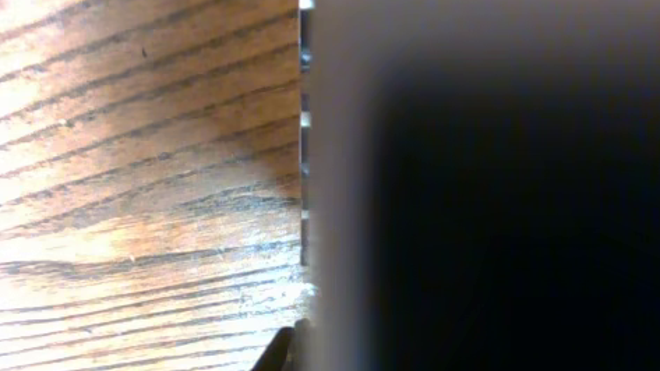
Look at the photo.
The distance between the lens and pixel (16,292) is 4.9 in.
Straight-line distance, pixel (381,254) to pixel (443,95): 1.7 in.
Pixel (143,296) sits 4.9 in from the camera.
